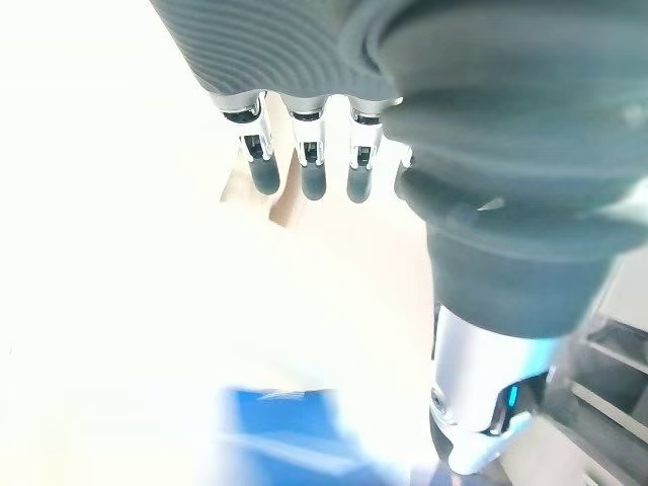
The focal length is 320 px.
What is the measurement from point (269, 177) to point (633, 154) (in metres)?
0.16

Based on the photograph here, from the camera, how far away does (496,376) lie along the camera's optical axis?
7.6 centimetres

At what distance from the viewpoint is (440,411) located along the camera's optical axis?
8.8 cm

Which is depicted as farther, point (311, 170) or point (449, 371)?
point (311, 170)

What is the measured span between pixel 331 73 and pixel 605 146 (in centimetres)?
4.9

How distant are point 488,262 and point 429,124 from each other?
0.03 m

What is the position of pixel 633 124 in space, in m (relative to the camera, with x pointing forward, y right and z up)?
(0.036, 0.035, 0.016)

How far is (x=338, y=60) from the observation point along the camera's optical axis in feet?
0.20

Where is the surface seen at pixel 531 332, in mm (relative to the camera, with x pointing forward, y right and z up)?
(63, 40, -14)

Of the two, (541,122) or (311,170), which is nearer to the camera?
(541,122)

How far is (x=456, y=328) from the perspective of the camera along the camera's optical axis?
75mm

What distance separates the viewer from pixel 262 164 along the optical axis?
165mm

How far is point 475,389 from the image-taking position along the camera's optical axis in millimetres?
80

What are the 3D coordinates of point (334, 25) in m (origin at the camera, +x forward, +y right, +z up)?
(0.051, 0.001, 0.038)

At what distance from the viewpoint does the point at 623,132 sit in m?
0.04

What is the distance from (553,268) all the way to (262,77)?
0.07 m

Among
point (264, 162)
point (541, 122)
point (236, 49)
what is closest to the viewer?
point (541, 122)

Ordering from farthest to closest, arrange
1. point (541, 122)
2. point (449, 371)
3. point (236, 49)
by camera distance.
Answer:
point (449, 371), point (236, 49), point (541, 122)

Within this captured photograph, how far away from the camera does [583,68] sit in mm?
34

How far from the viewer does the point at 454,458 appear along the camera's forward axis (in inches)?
3.66

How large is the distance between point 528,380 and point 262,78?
0.291 ft
